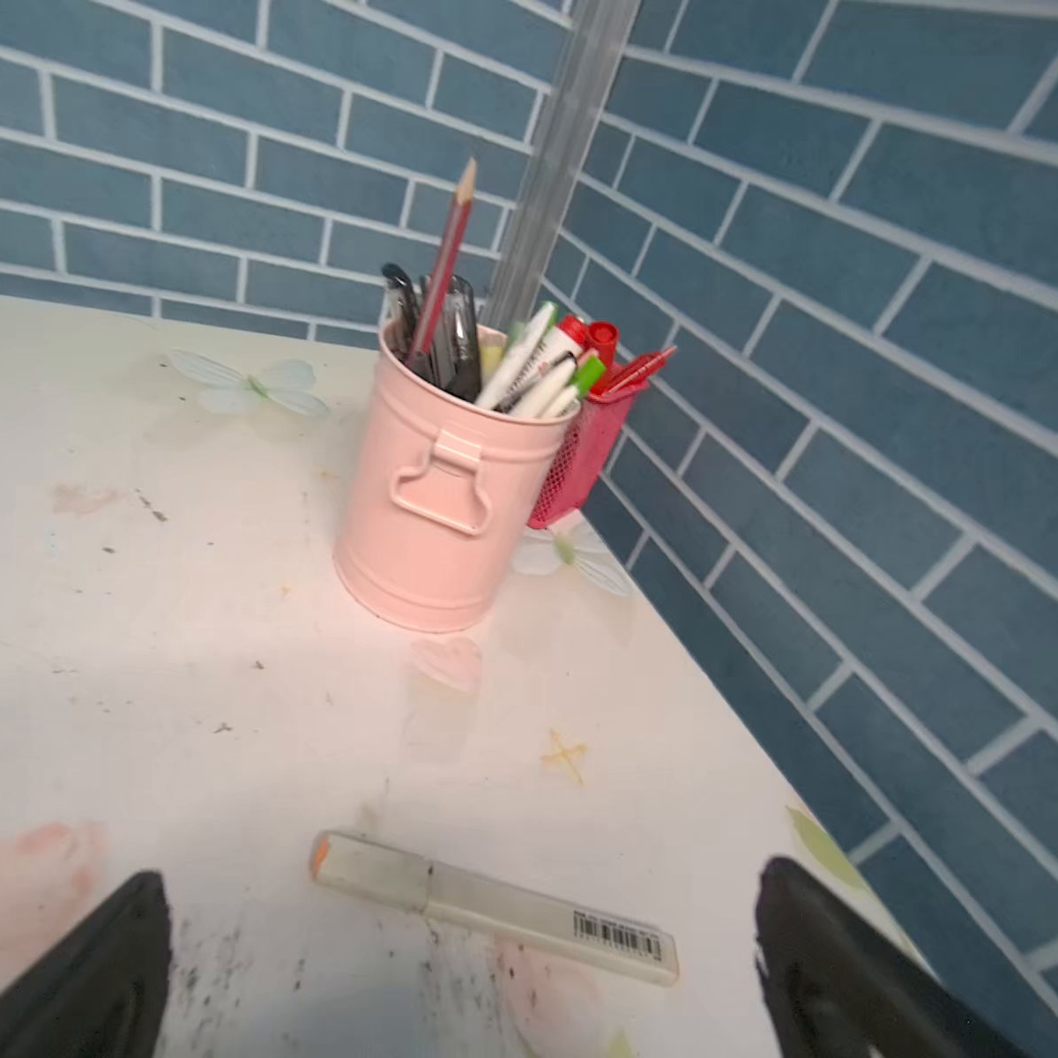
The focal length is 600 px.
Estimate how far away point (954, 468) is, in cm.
27.9
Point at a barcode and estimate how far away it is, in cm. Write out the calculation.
Location: (618, 935)
Edge pixels: (574, 923), (661, 949)
Apparent size = √((661 − 574)² + (949 − 923)²) = 91 px
Actual size ≈ 3.4 cm
Depth = focal length × actual size ÷ apparent size = 600 × 3.4 ÷ 91 = 22.4 cm
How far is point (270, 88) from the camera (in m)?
0.426
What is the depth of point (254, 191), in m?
0.462
